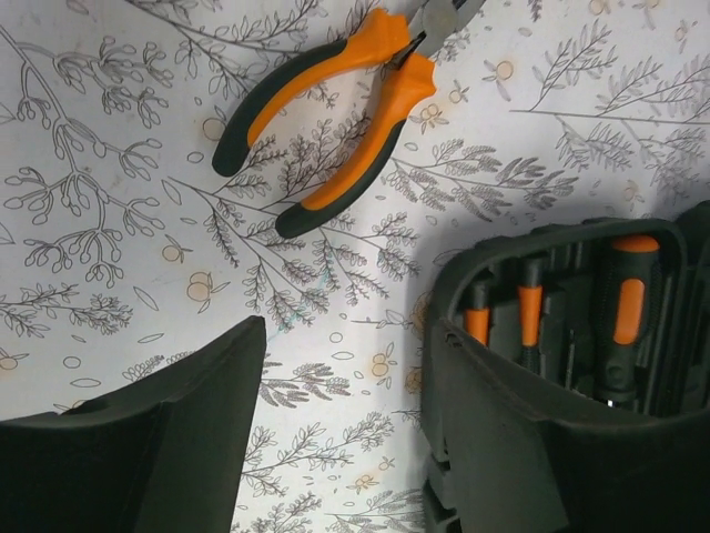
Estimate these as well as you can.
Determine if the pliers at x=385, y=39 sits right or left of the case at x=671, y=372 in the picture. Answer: Left.
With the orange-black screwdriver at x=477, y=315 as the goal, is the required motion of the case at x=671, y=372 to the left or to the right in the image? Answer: Left.
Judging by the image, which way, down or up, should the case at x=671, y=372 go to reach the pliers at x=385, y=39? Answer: Up.
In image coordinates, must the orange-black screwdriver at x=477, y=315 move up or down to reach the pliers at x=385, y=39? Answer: Up.
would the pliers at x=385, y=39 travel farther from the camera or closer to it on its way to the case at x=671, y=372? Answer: Farther.
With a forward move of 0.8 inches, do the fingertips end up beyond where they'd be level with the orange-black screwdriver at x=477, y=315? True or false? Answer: False.
